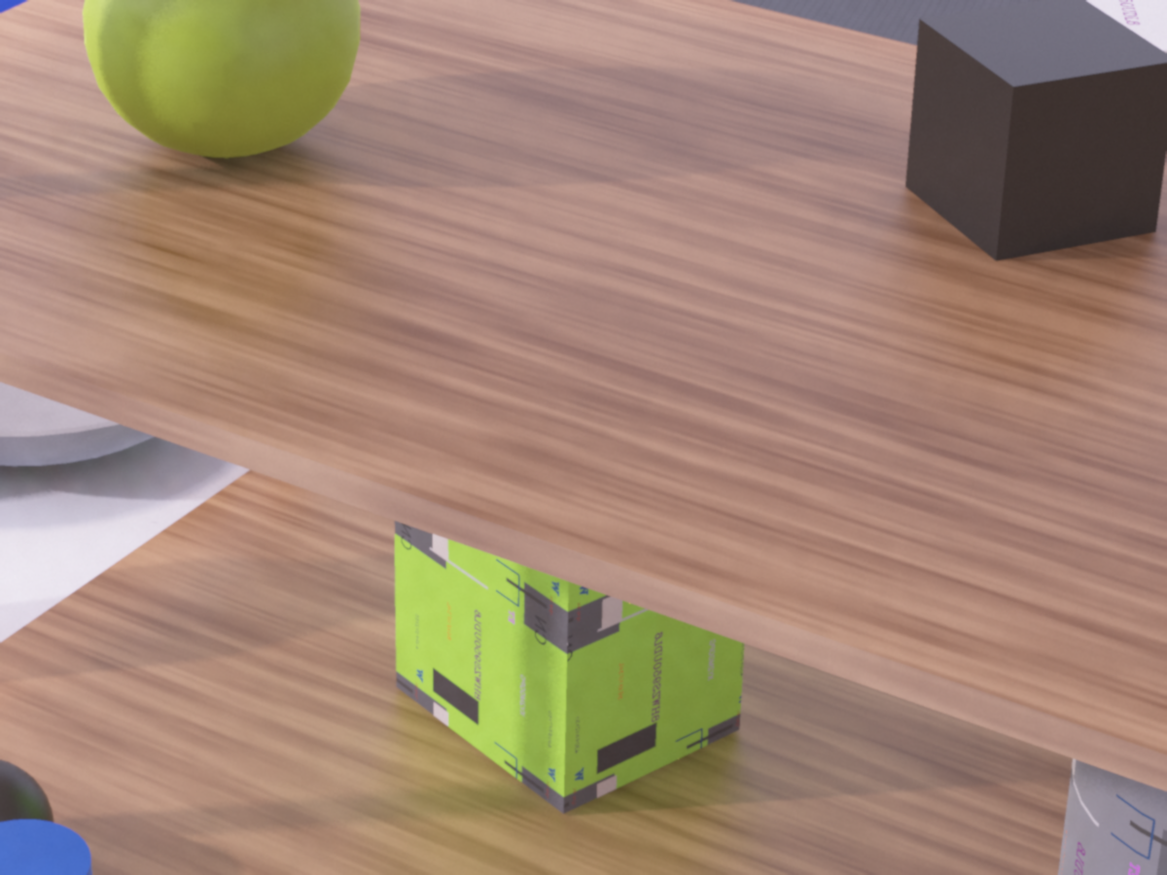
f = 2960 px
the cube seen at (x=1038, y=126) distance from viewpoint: 66.1 cm
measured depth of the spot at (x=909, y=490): 58.5 cm
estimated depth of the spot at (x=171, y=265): 66.4 cm
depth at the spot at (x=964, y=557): 56.3 cm
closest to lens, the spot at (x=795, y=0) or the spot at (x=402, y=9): the spot at (x=402, y=9)
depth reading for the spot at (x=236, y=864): 78.1 cm
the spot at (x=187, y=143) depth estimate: 69.6 cm
